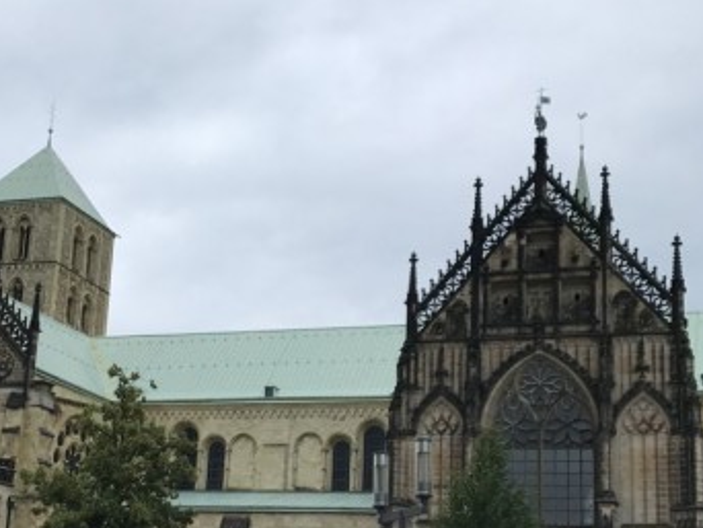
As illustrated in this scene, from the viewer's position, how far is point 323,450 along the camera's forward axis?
66.2 metres

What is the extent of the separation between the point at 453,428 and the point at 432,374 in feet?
9.17

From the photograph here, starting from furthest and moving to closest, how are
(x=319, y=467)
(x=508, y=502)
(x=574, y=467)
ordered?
(x=319, y=467), (x=574, y=467), (x=508, y=502)

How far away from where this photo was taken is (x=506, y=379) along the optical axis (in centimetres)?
5488

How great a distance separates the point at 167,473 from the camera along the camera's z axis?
40310mm

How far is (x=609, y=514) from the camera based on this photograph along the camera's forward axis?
165ft

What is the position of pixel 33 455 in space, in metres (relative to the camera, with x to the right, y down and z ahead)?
(-16.16, 9.73, 59.63)

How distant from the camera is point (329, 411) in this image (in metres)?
66.7

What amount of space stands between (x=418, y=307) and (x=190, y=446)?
1794 centimetres

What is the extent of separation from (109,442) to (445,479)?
62.6 feet

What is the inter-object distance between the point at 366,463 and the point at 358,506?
15.8 feet

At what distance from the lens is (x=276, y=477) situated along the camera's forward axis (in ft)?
217

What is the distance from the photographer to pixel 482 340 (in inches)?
2187

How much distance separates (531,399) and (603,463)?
4611 mm

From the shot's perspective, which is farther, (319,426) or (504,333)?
(319,426)

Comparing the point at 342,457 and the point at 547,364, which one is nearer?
the point at 547,364

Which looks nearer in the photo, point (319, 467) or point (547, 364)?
point (547, 364)

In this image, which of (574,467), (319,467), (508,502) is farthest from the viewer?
(319,467)

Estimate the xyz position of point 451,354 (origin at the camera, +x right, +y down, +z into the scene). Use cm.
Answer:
(465, 427, 5591)

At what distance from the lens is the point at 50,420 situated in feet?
201

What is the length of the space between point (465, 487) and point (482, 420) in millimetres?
21458

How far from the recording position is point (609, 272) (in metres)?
55.1

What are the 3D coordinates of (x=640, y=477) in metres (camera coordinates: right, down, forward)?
(12.45, 9.26, 51.64)
